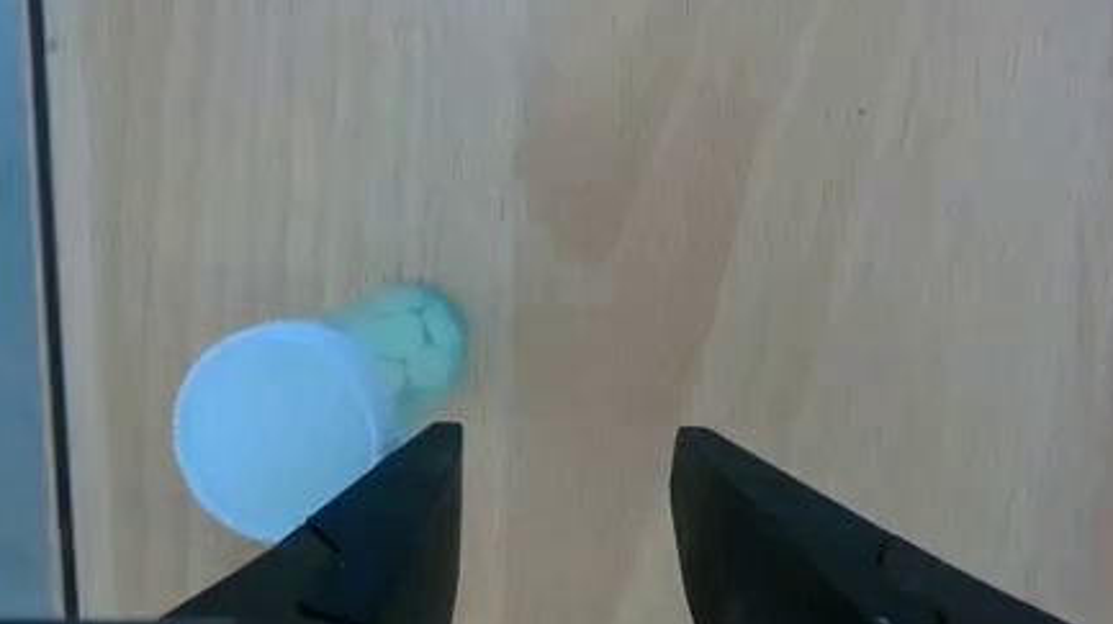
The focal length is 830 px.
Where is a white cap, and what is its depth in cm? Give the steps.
Pixel: (286, 399)
Edge pixels: (190, 487), (361, 352)
Apparent size = sqrt((361 - 190)^2 + (487 - 352)^2) = 218 px
True size ≈ 2.8 cm
Distance from the camera = focal length * true size / apparent size = 830 * 2.8 / 218 = 10.7 cm
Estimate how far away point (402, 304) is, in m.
0.150
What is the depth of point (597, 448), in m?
0.159
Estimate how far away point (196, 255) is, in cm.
16.5
